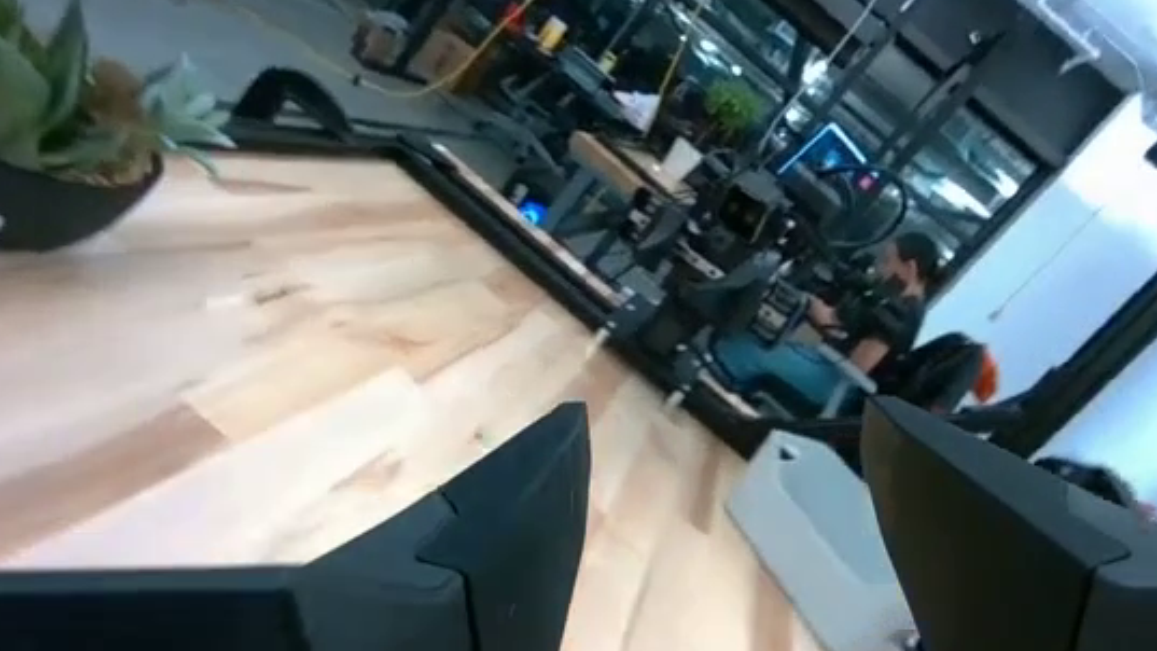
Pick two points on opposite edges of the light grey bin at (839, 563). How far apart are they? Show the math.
True span: about 18.4 cm
Edges: (759, 448), (893, 635)
Apparent span = sqrt((893 - 759)^2 + (635 - 448)^2) = 230 px
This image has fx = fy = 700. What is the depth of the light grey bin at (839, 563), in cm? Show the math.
Distance from the camera = focal length * true span / apparent span = 700 * 18.4 / 230 = 56.0 cm
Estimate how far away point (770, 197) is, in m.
0.608
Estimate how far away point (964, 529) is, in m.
0.076
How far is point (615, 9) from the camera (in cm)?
430.2
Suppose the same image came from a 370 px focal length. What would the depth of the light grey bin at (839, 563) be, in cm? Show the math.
Distance from the camera = focal length * true span / apparent span = 370 * 18.4 / 230 = 29.6 cm
